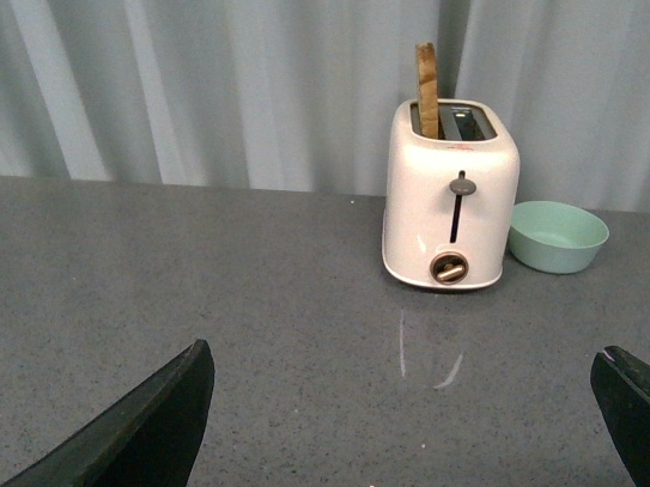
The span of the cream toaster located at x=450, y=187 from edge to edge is 13 centimetres.
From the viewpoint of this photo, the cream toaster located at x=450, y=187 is 44 centimetres away.
